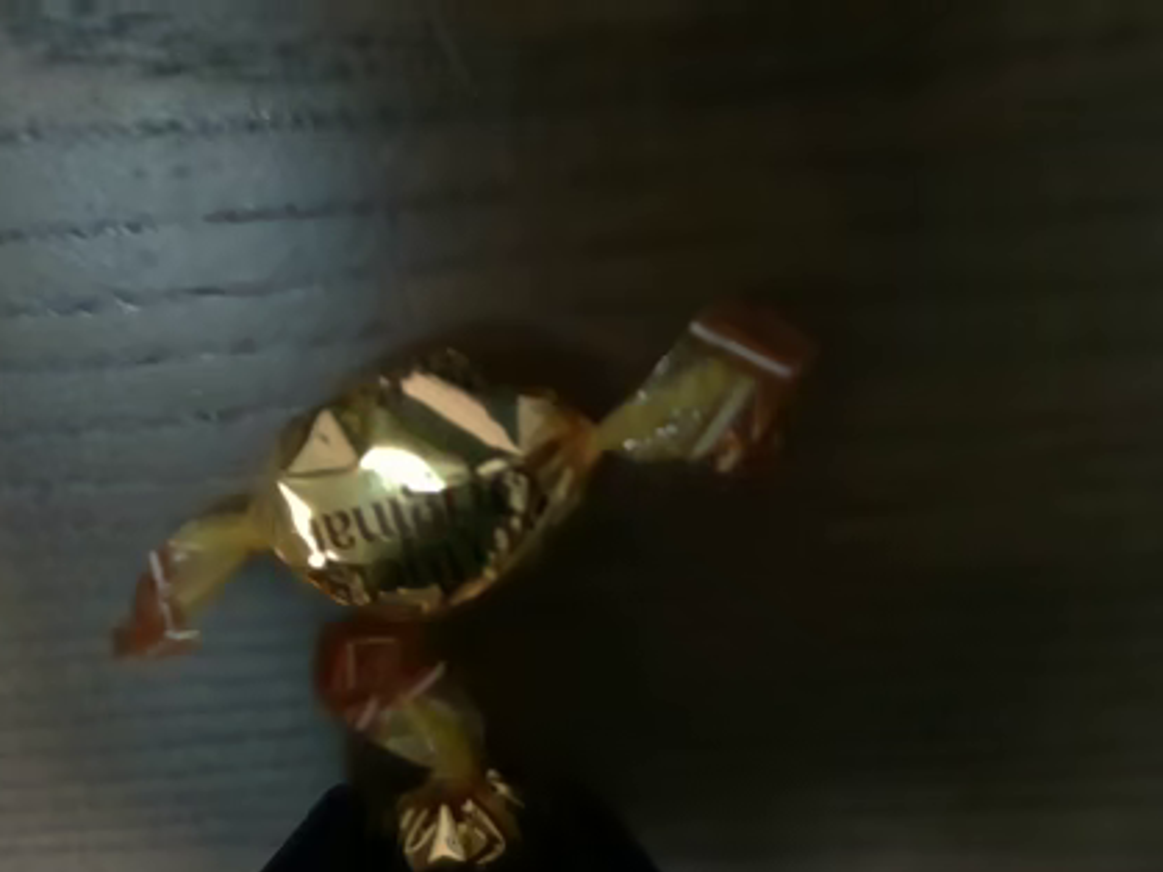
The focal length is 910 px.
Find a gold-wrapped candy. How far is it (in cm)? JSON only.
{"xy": [426, 476], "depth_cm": 7.1}
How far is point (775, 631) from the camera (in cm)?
9.1
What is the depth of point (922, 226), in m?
0.076
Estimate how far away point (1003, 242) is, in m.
0.076
